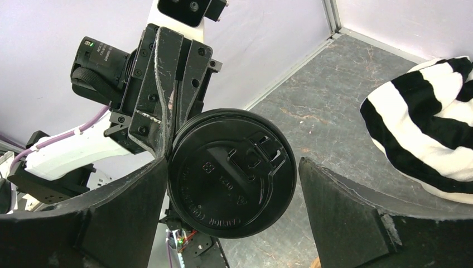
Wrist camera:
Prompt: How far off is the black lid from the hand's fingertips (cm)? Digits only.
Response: 0.7

